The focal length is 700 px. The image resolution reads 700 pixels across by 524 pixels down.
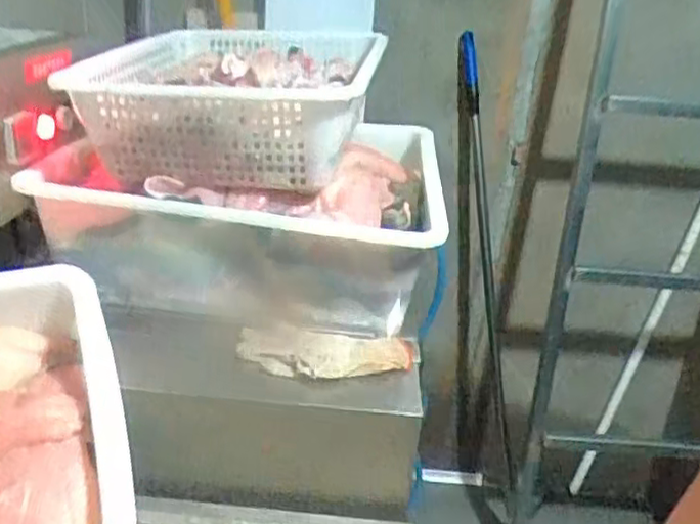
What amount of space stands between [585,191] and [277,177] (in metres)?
0.926

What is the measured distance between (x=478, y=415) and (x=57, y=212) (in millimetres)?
1627

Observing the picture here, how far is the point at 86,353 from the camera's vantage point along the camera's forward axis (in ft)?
1.958

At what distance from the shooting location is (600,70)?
1.301 metres

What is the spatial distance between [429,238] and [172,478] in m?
0.402

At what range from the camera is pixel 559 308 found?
1.764 meters

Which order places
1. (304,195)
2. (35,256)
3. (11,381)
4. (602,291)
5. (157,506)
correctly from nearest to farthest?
(11,381)
(157,506)
(304,195)
(35,256)
(602,291)

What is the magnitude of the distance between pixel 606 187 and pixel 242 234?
3.609 ft

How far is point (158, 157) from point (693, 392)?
1.828 meters

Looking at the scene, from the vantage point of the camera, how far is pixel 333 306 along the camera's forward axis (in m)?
0.831

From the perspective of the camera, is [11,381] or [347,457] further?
[347,457]

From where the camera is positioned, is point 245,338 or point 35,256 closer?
point 245,338

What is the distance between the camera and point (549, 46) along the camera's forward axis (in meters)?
1.466

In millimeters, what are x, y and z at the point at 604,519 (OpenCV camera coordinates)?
(762, 771, 2097)

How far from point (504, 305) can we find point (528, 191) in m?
0.429

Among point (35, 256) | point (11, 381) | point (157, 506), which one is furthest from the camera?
point (35, 256)

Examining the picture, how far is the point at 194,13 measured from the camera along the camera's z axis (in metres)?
1.599

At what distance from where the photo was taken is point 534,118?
5.542 ft

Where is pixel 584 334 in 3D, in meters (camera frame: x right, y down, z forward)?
(0.622, 0.191, 1.854)

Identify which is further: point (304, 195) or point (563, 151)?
point (563, 151)

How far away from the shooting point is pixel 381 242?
0.757 metres

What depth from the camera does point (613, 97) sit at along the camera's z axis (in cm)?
140.5

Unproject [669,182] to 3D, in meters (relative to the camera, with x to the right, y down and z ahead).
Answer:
(0.809, -0.201, 1.771)
